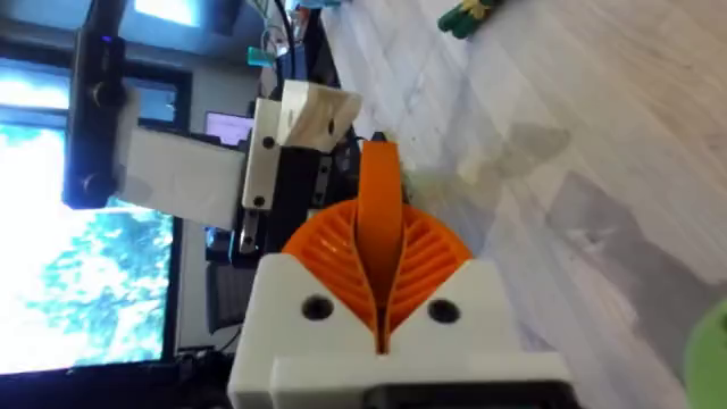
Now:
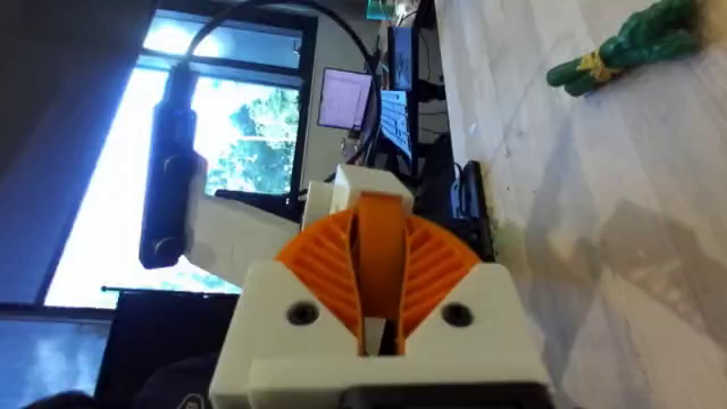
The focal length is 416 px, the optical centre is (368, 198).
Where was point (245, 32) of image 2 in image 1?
hidden
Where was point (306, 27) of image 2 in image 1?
[179, 82]
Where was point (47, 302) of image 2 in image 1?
out of view
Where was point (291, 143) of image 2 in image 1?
hidden
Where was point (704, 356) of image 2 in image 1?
[585, 172]
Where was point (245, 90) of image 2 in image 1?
hidden
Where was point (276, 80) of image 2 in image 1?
hidden
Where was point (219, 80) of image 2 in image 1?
hidden
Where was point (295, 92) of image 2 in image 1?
hidden
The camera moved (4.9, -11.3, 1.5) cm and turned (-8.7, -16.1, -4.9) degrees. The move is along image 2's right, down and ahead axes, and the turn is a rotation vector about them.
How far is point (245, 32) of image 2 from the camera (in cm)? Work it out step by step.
In image 1: hidden, so can't triangulate
Estimated depth ≈ 259.9 cm
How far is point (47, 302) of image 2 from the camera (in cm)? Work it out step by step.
In image 1: out of view, so can't triangulate
Estimated depth ≈ 186.2 cm
